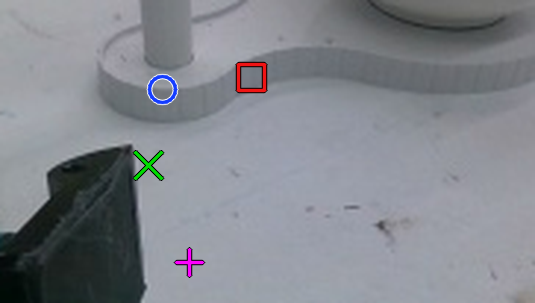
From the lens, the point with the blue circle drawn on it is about 10.0 inches away.
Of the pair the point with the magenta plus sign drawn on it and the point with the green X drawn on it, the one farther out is the point with the green X drawn on it.
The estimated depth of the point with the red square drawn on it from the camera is 10.9 inches.
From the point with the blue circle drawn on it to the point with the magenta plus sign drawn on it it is 3.1 inches.
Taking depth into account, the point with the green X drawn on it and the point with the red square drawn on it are 2.5 inches apart.
